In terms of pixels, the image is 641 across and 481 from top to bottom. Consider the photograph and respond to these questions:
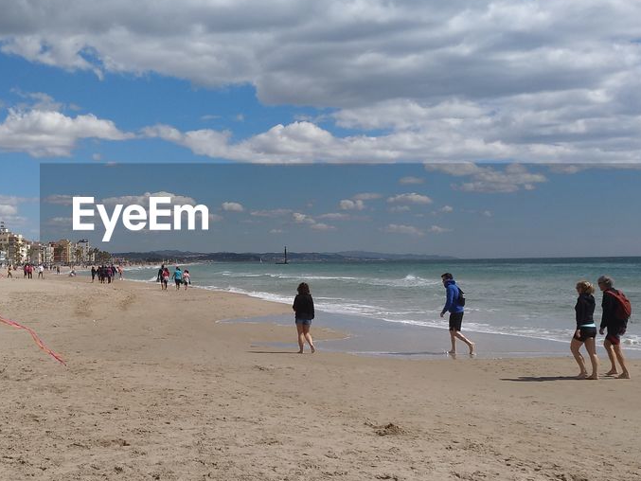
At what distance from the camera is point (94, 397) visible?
29.8 feet

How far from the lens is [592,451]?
747cm

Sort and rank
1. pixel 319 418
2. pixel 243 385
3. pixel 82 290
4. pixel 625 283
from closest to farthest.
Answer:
pixel 319 418
pixel 243 385
pixel 82 290
pixel 625 283

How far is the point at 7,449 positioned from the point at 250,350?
8.99 m

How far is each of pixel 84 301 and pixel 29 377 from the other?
23.3 m

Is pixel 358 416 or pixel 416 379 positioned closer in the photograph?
pixel 358 416

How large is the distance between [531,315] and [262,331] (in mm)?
10339

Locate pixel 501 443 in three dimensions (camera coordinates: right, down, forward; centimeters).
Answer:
(168, 193, 753)

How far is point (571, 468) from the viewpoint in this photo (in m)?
6.73

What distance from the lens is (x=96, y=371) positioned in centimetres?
1142

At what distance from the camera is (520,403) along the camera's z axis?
32.9ft

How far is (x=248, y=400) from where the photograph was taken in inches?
364

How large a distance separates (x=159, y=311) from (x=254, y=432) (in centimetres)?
2109

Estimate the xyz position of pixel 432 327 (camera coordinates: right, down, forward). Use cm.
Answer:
(308, 245, 2203)

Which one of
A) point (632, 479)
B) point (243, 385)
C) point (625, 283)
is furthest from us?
point (625, 283)

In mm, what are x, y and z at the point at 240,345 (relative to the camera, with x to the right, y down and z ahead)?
(-1771, 2294, 16441)

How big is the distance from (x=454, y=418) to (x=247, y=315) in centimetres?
1782

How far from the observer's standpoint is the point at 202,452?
662 cm

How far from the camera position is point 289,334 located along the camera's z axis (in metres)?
19.3

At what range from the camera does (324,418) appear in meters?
8.39

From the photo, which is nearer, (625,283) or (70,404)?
(70,404)

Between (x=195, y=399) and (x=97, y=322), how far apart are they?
13342mm
